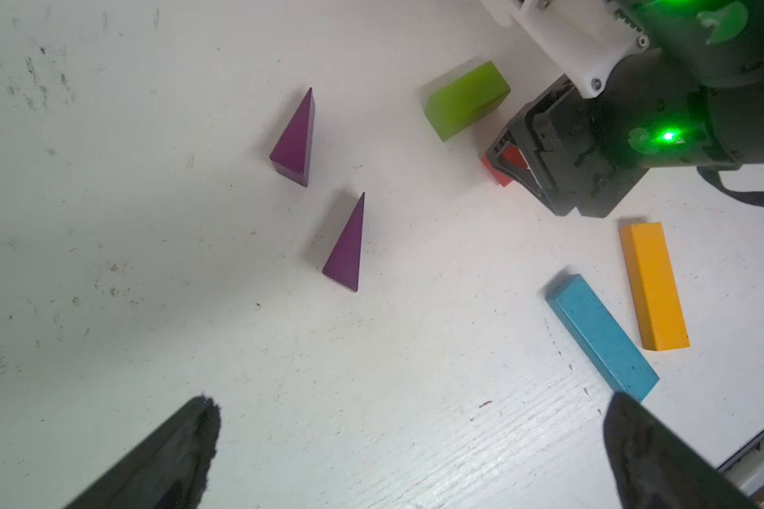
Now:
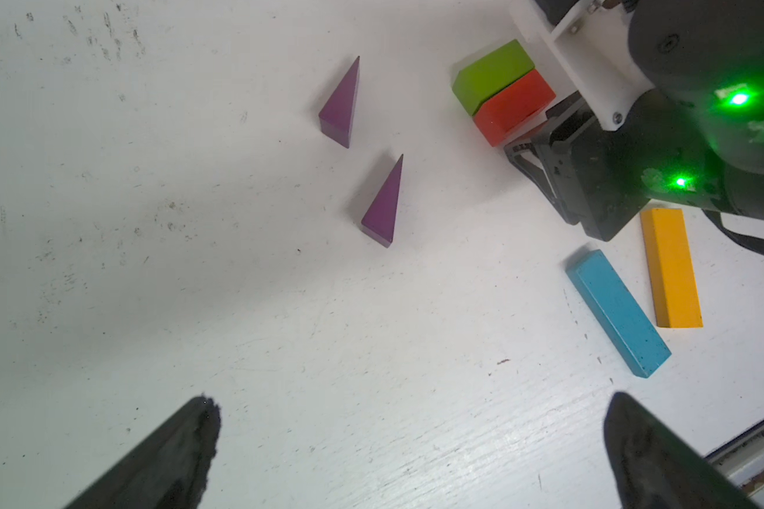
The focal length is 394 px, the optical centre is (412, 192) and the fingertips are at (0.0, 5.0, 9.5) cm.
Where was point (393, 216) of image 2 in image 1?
[358, 257]
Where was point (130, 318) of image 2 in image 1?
[71, 400]
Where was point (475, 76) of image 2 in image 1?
[446, 100]
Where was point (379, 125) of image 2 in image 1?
[338, 160]
